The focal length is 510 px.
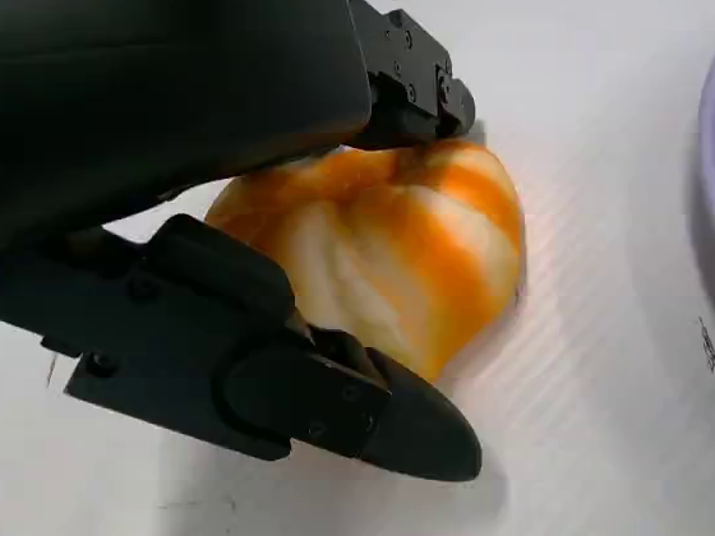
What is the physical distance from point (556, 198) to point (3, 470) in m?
0.22

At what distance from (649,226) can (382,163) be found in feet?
0.26

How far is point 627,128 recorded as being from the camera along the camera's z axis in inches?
6.05

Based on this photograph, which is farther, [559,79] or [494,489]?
[559,79]

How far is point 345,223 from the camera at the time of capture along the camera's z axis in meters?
0.14

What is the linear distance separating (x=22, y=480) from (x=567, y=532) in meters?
0.19

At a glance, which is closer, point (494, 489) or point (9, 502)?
point (494, 489)

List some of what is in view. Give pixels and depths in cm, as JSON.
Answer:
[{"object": "orange-and-white striped bread bun", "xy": [397, 249], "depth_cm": 12.8}]

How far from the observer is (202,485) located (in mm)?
157

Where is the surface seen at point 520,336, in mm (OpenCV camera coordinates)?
(45, 19, 138)

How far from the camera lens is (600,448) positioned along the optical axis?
4.63 inches

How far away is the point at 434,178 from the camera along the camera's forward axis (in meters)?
0.14

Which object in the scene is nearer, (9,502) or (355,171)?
(355,171)

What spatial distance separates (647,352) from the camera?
12.3 centimetres

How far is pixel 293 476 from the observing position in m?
0.15

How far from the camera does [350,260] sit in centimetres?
12.9

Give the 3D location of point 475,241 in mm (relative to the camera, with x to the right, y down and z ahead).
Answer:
(30, -7, 127)

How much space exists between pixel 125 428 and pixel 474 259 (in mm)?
136
